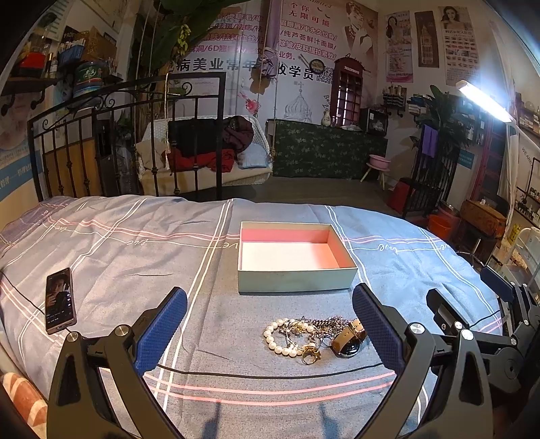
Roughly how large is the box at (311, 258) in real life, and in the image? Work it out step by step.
Actual size ≈ 21.3 cm
Edges: (238, 257), (351, 259)
Apparent size = sqrt((351 - 238)^2 + (259 - 257)^2) = 113 px
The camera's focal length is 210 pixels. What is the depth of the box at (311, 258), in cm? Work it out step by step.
Depth = focal length * actual size / apparent size = 210 * 21.3 / 113 = 39.6 cm
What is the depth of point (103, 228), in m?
0.436
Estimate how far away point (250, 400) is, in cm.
16.3
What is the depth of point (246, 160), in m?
1.587
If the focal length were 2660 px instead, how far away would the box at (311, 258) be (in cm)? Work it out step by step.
Depth = focal length * actual size / apparent size = 2660 * 21.3 / 113 = 501.4 cm
